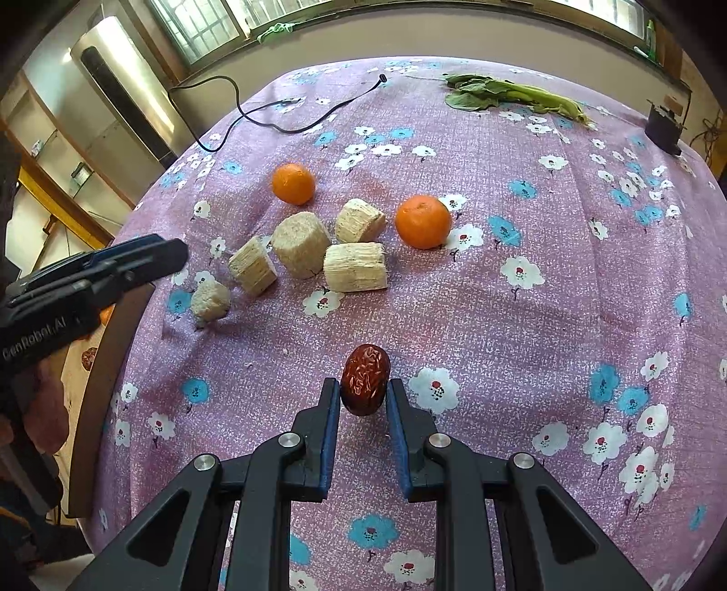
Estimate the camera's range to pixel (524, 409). 11.4 centimeters, roughly.
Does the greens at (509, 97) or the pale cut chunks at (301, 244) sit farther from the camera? The greens, it's more distant.
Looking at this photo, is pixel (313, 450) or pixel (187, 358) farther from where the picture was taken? pixel (187, 358)
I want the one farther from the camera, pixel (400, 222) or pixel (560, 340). Farther: pixel (400, 222)
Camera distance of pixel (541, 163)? Around 17.4 centimeters.
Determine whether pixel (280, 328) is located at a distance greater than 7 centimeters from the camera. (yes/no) yes
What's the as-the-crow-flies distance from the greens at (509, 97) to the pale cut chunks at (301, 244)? 29.8 centimeters
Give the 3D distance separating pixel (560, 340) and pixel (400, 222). About 11.4 centimeters apart.
